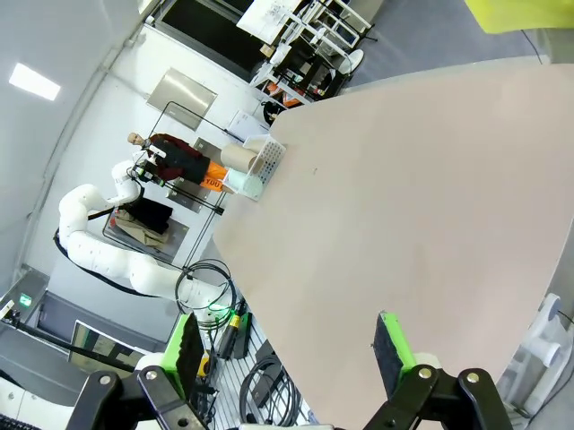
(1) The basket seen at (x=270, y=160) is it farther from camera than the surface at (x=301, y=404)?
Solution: yes
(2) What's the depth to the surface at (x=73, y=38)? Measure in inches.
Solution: 87.7
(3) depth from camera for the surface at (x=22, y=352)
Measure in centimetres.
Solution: 250.3
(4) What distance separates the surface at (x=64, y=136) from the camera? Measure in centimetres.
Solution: 332.2
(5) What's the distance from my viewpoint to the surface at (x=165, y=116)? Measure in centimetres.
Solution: 394.4
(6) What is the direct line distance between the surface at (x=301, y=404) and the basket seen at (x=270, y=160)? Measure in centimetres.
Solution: 70.3
